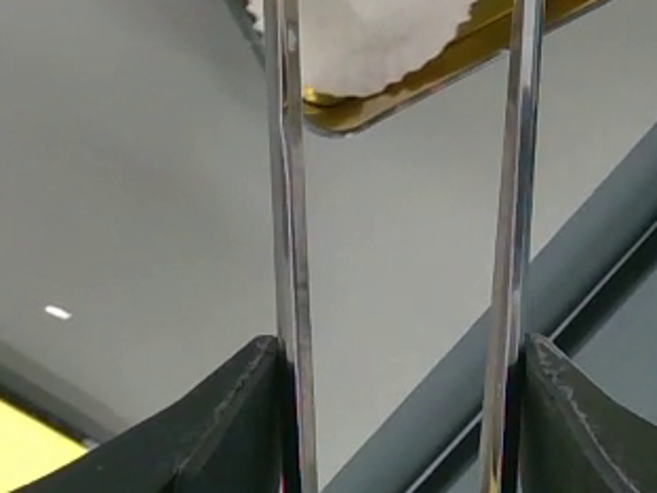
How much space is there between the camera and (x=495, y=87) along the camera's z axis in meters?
0.270

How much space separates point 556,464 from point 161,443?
5.0 centimetres

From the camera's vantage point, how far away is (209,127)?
0.877ft

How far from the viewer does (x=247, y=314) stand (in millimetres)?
291

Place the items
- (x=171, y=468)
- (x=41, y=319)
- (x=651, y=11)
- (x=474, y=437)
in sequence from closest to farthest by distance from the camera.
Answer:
(x=171, y=468)
(x=651, y=11)
(x=41, y=319)
(x=474, y=437)

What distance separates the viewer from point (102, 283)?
0.282m

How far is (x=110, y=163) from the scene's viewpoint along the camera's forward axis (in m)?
0.269

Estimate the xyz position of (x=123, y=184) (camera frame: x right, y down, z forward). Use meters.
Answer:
(-0.066, -0.020, 0.271)

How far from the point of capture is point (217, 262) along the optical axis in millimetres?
283

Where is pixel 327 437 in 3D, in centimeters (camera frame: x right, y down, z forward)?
(0.0, 7.2, 31.0)

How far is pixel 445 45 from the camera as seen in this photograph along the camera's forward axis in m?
0.243

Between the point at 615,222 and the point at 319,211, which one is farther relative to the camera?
the point at 615,222

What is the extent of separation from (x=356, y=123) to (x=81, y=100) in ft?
0.313

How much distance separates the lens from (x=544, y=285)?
304 millimetres

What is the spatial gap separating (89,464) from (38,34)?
0.640 feet

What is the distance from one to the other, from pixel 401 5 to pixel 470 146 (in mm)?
55

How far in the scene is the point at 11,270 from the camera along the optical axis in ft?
0.914

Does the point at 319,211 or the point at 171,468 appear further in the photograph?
the point at 319,211

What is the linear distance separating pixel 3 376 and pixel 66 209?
65 millimetres

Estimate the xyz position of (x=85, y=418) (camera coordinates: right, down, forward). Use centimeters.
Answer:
(-8.6, 6.1, 29.9)

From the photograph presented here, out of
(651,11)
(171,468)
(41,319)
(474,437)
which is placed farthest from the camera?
(474,437)

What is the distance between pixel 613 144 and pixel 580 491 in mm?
209

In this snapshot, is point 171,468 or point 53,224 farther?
point 53,224
